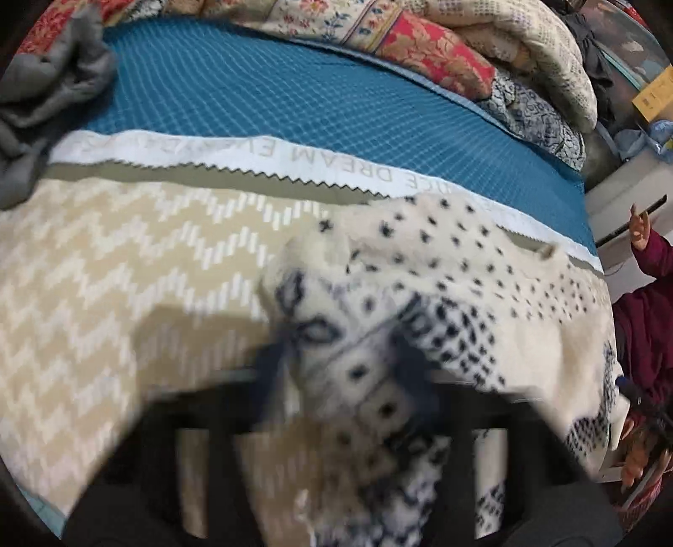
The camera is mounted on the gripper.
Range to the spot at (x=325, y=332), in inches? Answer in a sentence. The camera sees the spot at (x=325, y=332) at a depth of 4.5 inches.
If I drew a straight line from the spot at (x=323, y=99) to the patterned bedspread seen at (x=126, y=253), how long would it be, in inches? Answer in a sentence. The Euclidean distance from the spot at (x=323, y=99) to the patterned bedspread seen at (x=126, y=253) measures 9.7 inches.
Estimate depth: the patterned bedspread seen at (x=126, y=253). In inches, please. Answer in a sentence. The patterned bedspread seen at (x=126, y=253) appears at a camera distance of 5.0 inches.
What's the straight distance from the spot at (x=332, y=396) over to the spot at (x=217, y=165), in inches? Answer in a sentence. Measured point to point, the spot at (x=332, y=396) and the spot at (x=217, y=165) are 6.9 inches apart.
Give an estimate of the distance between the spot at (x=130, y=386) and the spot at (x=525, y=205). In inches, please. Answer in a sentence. The straight-line distance between the spot at (x=130, y=386) and the spot at (x=525, y=205) is 19.3 inches.
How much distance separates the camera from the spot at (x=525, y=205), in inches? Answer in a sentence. Along the camera's viewing axis, the spot at (x=525, y=205) is 12.4 inches out.
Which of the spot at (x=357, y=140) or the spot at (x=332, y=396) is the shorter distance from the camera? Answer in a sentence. Looking at the spot at (x=357, y=140) and the spot at (x=332, y=396), the camera sits closer to the spot at (x=332, y=396).
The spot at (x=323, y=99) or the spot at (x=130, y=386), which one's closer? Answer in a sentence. Of the two, the spot at (x=130, y=386) and the spot at (x=323, y=99), the one nearest the camera is the spot at (x=130, y=386).
